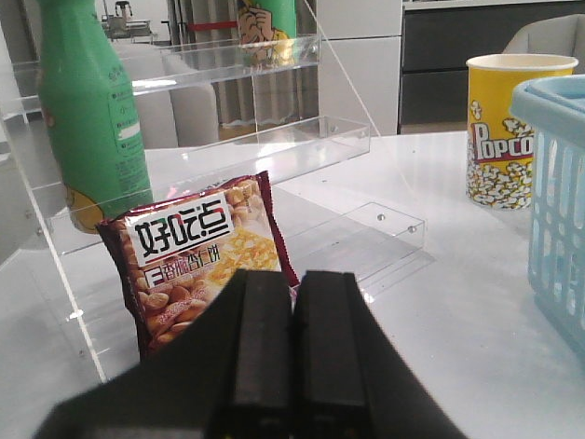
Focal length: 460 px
1. Depth to the spot at (437, 357), please. Round it.
14in
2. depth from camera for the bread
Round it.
No bread in view, so I can't say.
3. What's the 3D distance the maroon peanut snack bag at (197, 258) to the spot at (458, 303)? Round it.
9in
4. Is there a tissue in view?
no
